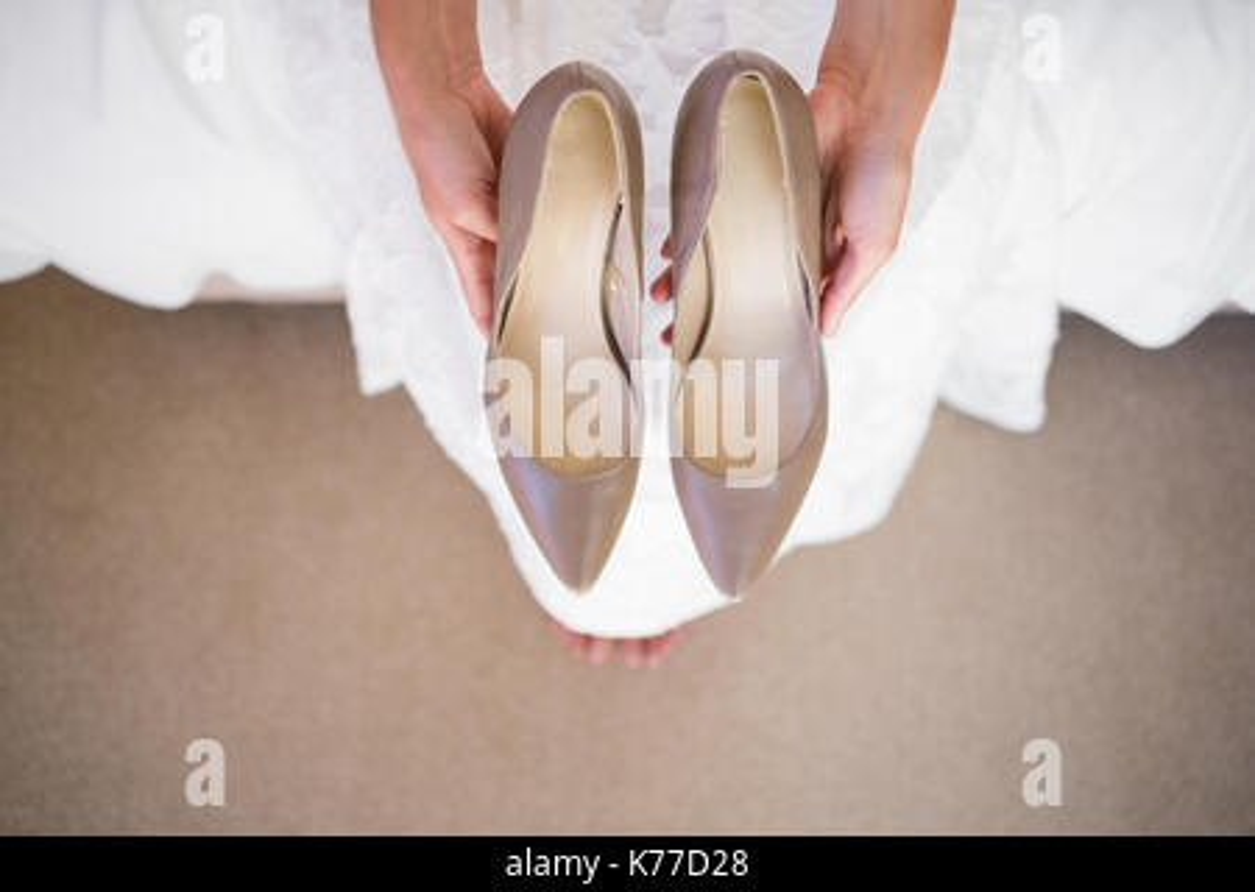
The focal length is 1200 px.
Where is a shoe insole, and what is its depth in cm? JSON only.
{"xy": [748, 299], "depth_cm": 55.3}
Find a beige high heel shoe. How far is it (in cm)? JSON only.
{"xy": [743, 313], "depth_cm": 55.3}
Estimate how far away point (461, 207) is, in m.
0.506
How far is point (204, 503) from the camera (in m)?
0.746
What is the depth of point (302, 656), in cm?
71.6
